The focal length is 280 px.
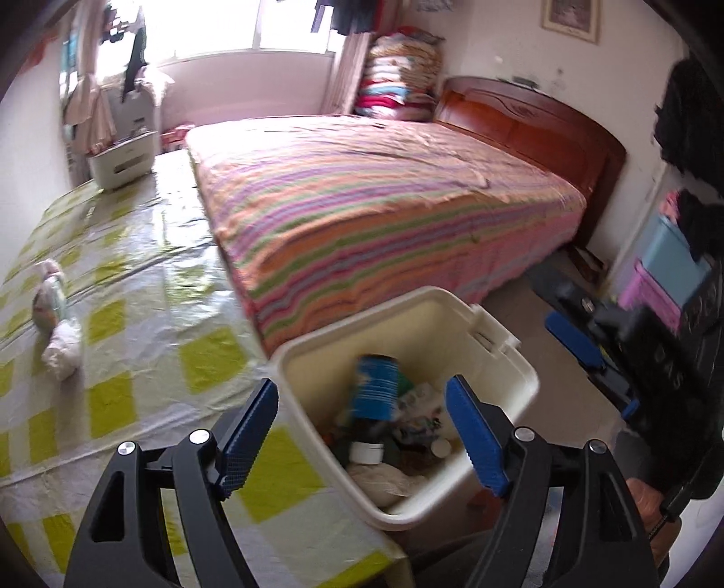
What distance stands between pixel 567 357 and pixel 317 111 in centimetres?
297.6

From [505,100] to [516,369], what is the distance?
2280mm

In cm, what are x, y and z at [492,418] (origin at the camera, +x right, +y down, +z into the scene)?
(4.6, 3.9, 8.4)

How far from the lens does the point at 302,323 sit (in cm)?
39.5

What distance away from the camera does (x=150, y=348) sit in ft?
0.654

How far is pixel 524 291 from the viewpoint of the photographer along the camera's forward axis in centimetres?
117.8

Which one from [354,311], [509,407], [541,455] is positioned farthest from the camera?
[354,311]

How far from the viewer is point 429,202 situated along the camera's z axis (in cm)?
49.9

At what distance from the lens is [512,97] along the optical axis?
4.708 ft

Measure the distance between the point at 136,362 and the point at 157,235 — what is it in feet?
0.773

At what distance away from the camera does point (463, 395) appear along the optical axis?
0.099m

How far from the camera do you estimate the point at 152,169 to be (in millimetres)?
533

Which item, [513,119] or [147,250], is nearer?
[147,250]

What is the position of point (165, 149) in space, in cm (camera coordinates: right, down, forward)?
(-151.6, -121.1, 148.5)

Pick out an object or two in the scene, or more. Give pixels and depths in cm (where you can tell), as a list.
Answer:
- blue-labelled bottle [376,389]: 26.0 cm
- striped bed [385,204]: 45.2 cm
- yellow-checked plastic cloth [149,294]: 24.3 cm
- cream bin [512,358]: 25.3 cm
- white appliance [121,158]

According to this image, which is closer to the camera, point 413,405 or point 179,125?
point 413,405

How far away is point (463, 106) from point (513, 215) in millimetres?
1830

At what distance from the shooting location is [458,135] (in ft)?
5.404
